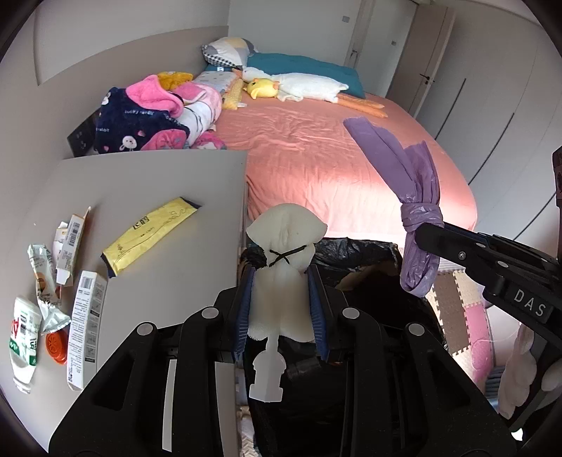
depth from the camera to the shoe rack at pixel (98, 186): Can't see any shoe rack
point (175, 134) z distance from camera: 44.4 centimetres
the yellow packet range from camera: 22.5 centimetres
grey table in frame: Yes
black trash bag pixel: (355, 250)
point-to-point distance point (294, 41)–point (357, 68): 172.0 centimetres
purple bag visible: Yes
